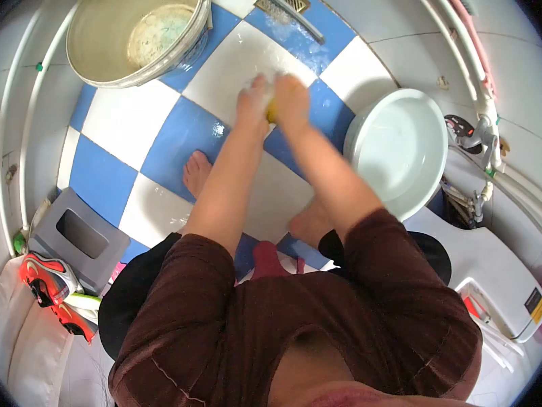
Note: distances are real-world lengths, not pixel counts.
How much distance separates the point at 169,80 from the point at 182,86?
39mm

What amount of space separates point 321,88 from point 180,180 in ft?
1.479

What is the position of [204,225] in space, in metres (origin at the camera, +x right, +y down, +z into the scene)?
(-0.103, 0.034, 0.314)

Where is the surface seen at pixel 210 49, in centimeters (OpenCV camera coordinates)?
(-14.0, -36.8, 38.4)

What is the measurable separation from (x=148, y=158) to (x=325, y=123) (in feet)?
1.627

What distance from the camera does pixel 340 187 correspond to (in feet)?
1.029

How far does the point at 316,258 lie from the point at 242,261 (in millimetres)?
311

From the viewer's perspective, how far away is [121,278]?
0.947 feet

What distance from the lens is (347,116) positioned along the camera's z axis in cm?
52.8

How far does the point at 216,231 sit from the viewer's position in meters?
0.319

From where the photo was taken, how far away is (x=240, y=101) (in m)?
0.325

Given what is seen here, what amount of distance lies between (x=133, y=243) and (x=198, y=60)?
0.600 m

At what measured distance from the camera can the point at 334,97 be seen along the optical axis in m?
0.498

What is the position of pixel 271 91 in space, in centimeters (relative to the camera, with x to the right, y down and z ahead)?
(0.3, -19.3, 32.3)

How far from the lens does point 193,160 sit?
0.503 m

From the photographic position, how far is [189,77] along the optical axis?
41.1cm

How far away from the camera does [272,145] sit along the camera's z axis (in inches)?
20.49
